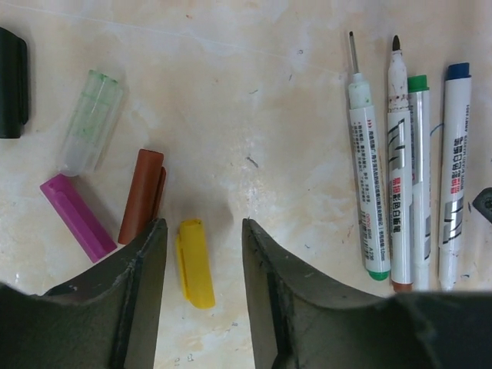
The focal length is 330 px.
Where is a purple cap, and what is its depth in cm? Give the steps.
Pixel: (93, 237)
Edges: (67, 225), (89, 209)
Span in the image = sqrt((89 - 67)**2 + (225 - 209)**2) = 27 px
Real span ~ 1.1 cm
Distance from the camera = focal length * real span / span in the image = 330 * 1.1 / 27 = 13.4 cm
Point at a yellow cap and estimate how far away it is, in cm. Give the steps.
Pixel: (190, 240)
Edges: (179, 267), (208, 262)
Span in the image = sqrt((208 - 179)**2 + (267 - 262)**2) = 29 px
Real span ~ 1.4 cm
Distance from the camera = focal length * real span / span in the image = 330 * 1.4 / 29 = 15.9 cm
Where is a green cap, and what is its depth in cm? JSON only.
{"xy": [417, 82], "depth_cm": 16.2}
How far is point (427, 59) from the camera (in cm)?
16.9
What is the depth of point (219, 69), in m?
0.149
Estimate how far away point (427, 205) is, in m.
0.173
